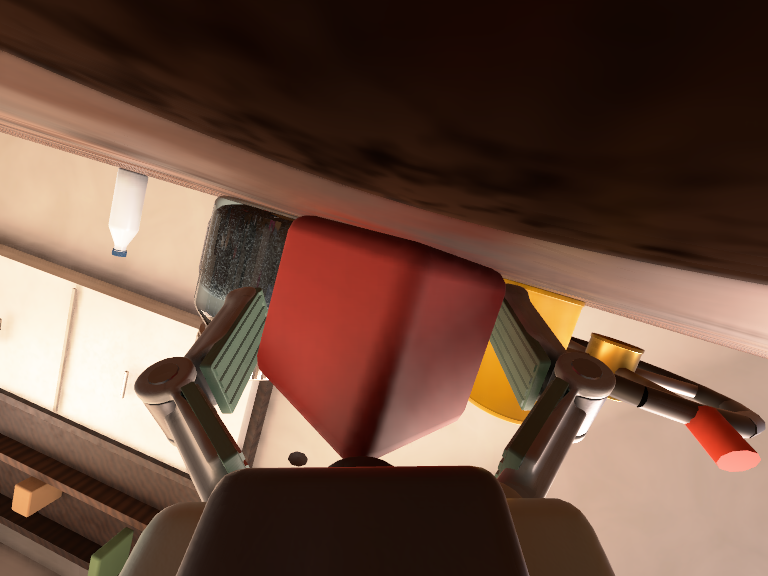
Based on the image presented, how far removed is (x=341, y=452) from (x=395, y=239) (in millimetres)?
46

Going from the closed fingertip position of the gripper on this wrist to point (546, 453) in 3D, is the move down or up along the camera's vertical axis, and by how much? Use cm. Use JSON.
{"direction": "down", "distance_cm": 3.1}

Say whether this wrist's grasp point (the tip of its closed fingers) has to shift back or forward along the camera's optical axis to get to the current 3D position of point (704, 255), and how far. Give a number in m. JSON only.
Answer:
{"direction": "forward", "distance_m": 0.025}

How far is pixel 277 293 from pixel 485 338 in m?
0.060

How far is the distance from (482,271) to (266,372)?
0.212ft

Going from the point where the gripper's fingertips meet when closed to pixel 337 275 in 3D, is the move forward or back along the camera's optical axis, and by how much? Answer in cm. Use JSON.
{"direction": "back", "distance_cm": 6.7}

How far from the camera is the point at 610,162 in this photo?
92 mm

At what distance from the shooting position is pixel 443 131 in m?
0.105

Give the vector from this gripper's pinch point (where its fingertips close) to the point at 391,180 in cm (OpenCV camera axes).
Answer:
(0.8, -7.9, 6.7)

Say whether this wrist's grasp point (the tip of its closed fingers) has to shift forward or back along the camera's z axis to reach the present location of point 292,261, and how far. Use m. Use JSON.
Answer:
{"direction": "back", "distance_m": 0.054}

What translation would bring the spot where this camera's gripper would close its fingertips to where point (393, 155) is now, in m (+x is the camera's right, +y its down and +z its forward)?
(0.007, -0.072, 0.011)

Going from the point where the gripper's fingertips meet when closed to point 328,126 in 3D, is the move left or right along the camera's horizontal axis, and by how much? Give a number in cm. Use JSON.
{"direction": "left", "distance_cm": 2.1}

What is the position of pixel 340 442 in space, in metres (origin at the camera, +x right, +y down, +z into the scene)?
(-0.009, 0.032, 0.064)

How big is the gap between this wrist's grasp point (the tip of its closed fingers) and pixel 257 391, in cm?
138.8

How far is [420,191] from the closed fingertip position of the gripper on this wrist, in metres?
0.108

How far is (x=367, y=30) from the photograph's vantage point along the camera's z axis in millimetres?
66

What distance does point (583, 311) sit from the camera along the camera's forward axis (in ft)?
3.721

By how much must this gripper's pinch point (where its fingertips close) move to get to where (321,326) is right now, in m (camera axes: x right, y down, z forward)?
(-0.012, 0.000, -0.065)

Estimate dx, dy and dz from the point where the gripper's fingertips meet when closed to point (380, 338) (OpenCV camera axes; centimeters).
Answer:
(0.2, 0.1, -7.6)

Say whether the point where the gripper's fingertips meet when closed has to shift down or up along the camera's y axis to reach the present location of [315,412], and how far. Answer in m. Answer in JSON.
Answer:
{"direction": "down", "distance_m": 0.019}
